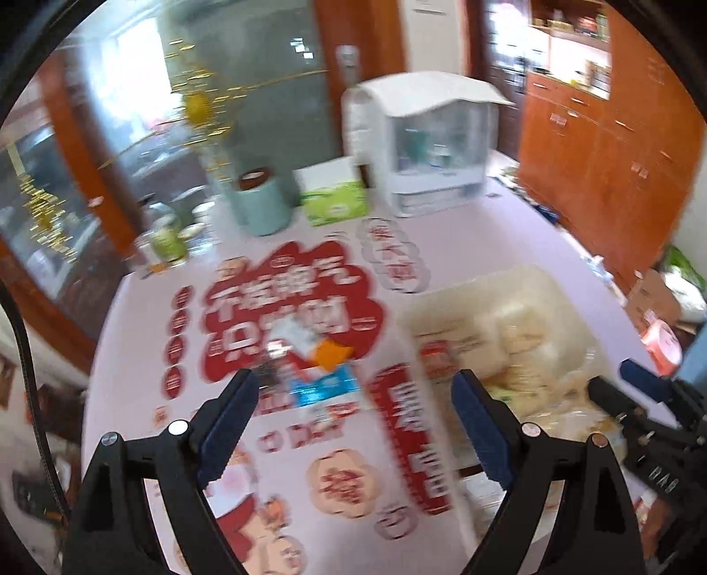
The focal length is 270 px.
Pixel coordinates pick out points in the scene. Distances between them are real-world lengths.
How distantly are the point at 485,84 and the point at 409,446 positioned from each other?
2.153 feet

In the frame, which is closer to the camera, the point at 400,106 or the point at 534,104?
the point at 400,106

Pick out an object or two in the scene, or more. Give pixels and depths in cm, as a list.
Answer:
- blue packet (324, 389): 31.2 cm
- bin (530, 274): 33.4 cm

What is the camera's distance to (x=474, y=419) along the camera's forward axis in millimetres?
85

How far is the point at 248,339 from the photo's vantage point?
1.374 ft

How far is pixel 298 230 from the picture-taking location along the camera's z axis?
58.2 cm

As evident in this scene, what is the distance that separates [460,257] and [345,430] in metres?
0.354

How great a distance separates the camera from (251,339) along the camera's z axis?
418mm

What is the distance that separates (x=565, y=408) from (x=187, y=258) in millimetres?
783

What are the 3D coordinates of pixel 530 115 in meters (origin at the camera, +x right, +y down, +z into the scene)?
(1.318, -1.365, 1.328)

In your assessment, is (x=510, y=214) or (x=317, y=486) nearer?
(x=317, y=486)

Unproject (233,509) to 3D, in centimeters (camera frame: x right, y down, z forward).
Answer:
(-15.3, 27.2, 25.1)

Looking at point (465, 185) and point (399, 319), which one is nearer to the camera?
point (399, 319)

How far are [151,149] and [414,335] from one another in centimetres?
68.9

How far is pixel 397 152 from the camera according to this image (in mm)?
436

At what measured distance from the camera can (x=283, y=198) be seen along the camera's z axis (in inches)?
22.36

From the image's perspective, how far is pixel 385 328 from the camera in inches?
15.67

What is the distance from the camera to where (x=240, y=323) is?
0.441 m
